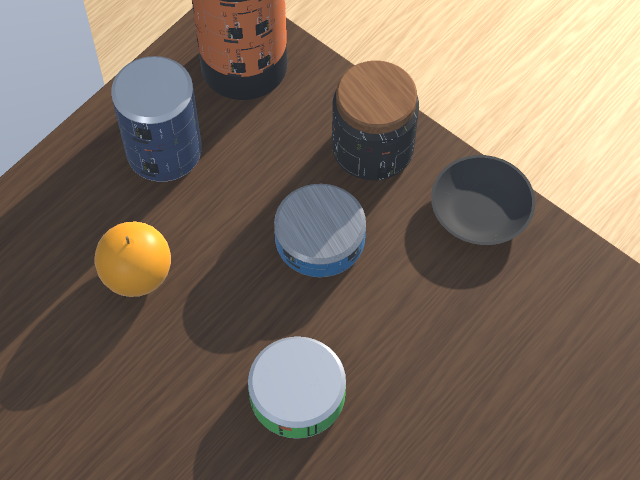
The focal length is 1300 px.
Distance of the jar at column 374, row 120 from camera < 3 m? Return JSON.
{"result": true}
What's the z-distance of the surface at column 374, row 451 from the camera, in metres? Return JSON.
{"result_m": 1.133}
How far does the camera sit from the can at column 297, row 387, in metres? Return JSON.
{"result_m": 1.123}
Depth-wise, which is further back, the surface at column 499, row 152 or the surface at column 347, row 107? Return JSON.
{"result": "surface at column 499, row 152"}
Checking: how far is the can at column 297, row 387 from the jar at column 374, row 120, in metres? Return JSON.
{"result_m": 0.252}
